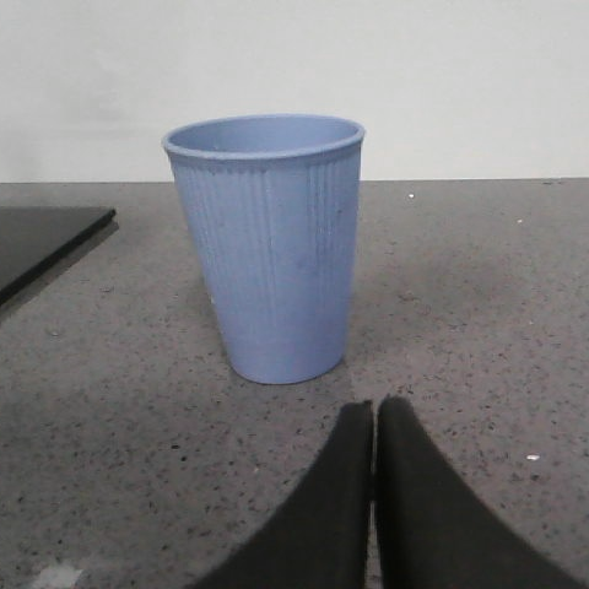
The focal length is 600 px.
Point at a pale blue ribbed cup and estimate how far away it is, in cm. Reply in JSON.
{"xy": [266, 246], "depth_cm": 23.4}
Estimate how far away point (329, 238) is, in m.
0.244
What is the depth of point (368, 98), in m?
0.547
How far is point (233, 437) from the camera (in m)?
0.240
